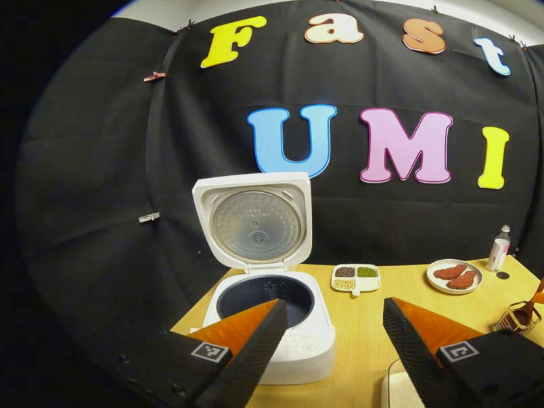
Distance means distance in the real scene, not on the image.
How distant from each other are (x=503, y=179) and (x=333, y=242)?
31.42 inches

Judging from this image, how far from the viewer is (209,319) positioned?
353mm

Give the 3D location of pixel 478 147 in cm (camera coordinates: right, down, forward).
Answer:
(75.0, -25.3, 50.3)

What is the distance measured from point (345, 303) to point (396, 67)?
92.2cm

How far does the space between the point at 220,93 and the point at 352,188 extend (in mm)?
680

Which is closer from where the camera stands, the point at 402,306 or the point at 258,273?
the point at 402,306

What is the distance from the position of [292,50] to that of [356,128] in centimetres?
45.0

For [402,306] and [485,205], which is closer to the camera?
[402,306]

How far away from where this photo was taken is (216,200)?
43.3 centimetres

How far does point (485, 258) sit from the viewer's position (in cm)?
58.6

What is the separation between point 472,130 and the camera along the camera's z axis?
49.4 cm

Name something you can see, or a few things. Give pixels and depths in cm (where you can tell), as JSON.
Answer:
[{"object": "light wooden table", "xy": [364, 314], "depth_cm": 45.9}, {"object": "small pale rectangular container", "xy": [399, 395]}, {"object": "white rice cooker", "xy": [310, 342], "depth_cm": 24.5}, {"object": "small wire chopstick holder", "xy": [512, 322]}]

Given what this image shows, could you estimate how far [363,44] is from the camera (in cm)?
54.9

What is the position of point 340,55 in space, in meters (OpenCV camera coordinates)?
(0.205, -0.630, 0.596)

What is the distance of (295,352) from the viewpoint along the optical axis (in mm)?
233

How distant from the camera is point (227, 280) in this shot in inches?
19.18

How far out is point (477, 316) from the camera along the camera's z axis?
0.29m

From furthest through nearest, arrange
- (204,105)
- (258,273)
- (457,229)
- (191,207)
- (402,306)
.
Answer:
(191,207)
(204,105)
(457,229)
(258,273)
(402,306)
